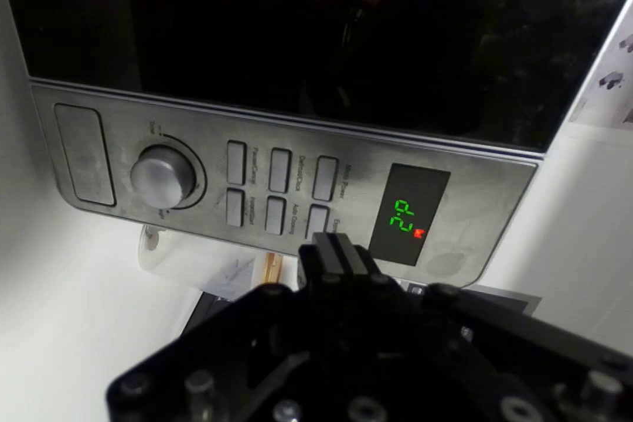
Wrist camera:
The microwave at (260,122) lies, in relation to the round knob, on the right side of it in the image.
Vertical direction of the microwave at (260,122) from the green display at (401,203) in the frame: up
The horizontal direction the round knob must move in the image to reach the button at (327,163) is right.
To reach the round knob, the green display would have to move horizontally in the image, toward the left.
